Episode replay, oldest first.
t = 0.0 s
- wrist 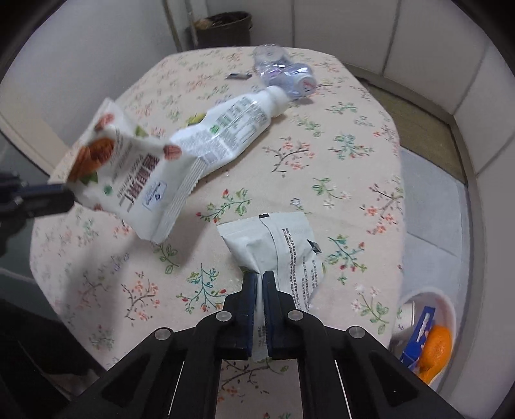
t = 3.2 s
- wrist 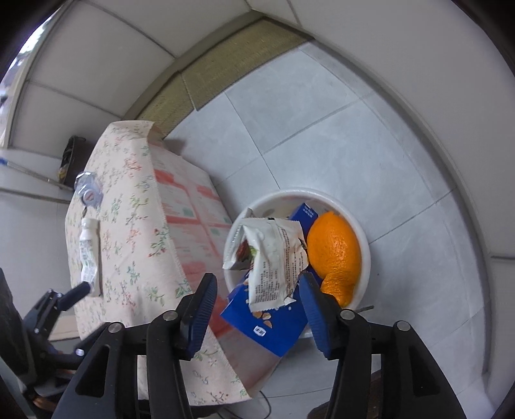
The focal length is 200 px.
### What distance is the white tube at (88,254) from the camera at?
28.3 centimeters.

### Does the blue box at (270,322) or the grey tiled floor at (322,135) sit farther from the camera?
The grey tiled floor.

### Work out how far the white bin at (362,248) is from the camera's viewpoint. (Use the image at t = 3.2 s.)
19.0 centimeters.

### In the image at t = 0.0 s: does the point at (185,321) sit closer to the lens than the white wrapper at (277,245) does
No.

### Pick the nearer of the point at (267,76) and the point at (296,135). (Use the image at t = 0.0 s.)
The point at (296,135).

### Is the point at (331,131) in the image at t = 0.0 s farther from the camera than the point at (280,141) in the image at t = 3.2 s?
No.

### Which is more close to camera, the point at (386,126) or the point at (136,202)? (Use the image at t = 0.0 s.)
The point at (136,202).

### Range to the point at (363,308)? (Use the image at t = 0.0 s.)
13.9 centimeters.

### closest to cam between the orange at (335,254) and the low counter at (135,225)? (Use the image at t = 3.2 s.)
The orange.

